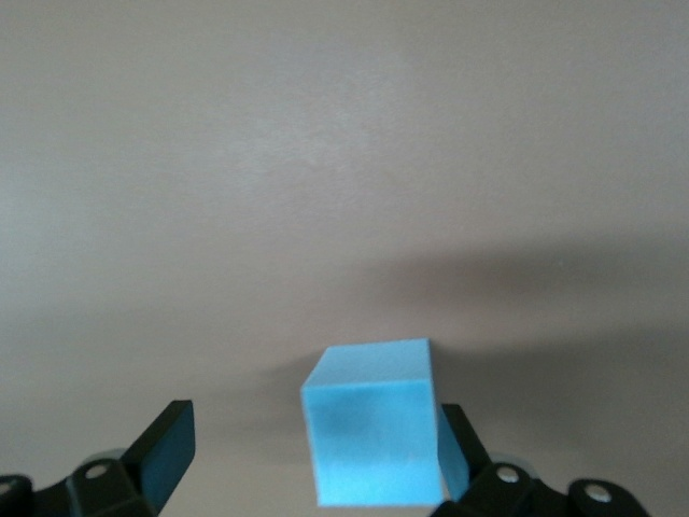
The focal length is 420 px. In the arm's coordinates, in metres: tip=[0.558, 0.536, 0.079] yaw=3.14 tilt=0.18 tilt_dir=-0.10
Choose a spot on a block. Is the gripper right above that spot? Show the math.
Block: pixel (373, 436)
Where the gripper would land: (330, 391)
Offset right in the image ≈ 0.019 m
Offset up in the image ≈ -0.019 m
Image right, in the arm's axes = (cos(yaw), sin(yaw)) = (cos(3.14), sin(3.14)) = (-1.000, 0.002)
Image up, in the arm's axes = (-sin(yaw), cos(yaw)) = (-0.002, -1.000)
Move = offset right × image right + offset up × image up = 0.019 × (-1.000, 0.002) + (-0.019) × (-0.002, -1.000) = (-0.019, 0.019) m
New position = tip + move = (0.558, 0.536) + (-0.019, 0.019) = (0.539, 0.555) m
Distance to move = √((-0.019)² + 0.019²) = 0.027 m
Lined up (within 0.02 m)? 0.027 ≥ 0.02, so no
